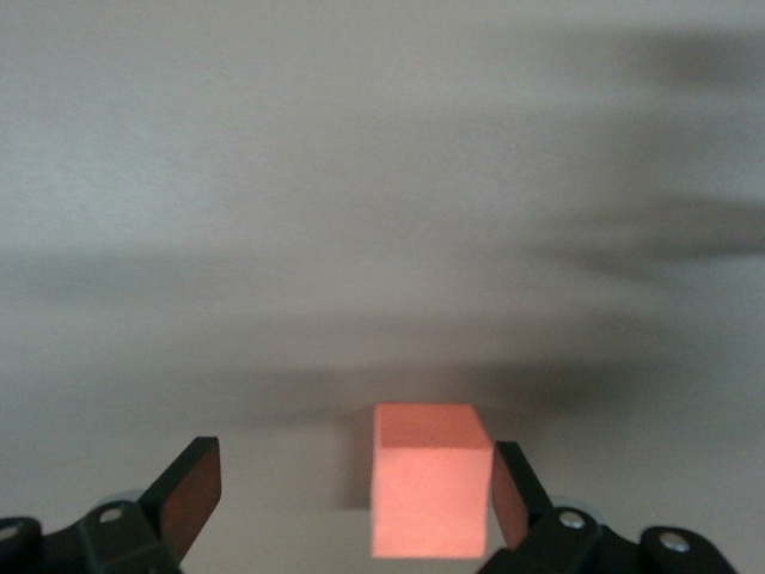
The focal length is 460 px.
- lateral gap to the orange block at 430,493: Right by 3.3 cm
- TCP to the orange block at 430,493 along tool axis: 6.9 cm
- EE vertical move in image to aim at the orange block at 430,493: Down
